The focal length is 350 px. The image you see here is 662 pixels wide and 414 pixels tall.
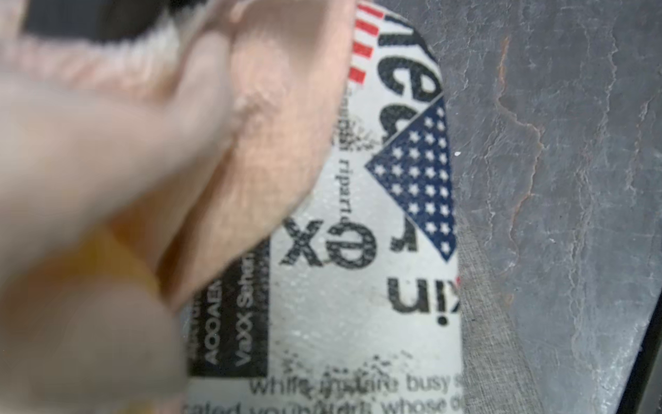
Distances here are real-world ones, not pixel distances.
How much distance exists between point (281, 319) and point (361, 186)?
33 millimetres

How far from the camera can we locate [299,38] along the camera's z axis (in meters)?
0.077

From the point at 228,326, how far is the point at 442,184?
0.059m

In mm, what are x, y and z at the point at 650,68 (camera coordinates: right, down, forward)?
(260, -104, 299)

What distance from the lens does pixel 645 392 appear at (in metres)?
0.205

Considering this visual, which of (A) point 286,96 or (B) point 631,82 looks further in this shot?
(B) point 631,82

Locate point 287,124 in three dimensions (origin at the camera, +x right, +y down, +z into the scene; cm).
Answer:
(-0.9, -1.6, 7.5)

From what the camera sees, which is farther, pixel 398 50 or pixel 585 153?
pixel 585 153

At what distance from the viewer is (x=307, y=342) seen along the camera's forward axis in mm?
65

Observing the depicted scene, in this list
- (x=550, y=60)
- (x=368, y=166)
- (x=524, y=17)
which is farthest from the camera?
(x=524, y=17)

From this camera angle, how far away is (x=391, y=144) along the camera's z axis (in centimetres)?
8.7

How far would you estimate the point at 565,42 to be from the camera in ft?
1.088

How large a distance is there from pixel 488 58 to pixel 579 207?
0.158 m

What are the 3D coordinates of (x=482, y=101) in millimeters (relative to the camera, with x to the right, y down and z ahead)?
(136, -87, 327)

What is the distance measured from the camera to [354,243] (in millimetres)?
75

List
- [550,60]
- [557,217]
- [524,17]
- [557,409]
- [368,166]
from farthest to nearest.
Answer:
1. [524,17]
2. [550,60]
3. [557,217]
4. [557,409]
5. [368,166]

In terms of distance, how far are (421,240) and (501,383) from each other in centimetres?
16.6

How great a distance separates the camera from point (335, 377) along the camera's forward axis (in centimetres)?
6.4

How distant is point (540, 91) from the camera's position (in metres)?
0.317

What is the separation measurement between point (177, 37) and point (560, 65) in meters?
0.356

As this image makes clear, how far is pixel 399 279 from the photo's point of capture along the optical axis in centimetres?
7.5

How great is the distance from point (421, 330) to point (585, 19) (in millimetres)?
385

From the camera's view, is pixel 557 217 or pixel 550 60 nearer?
pixel 557 217
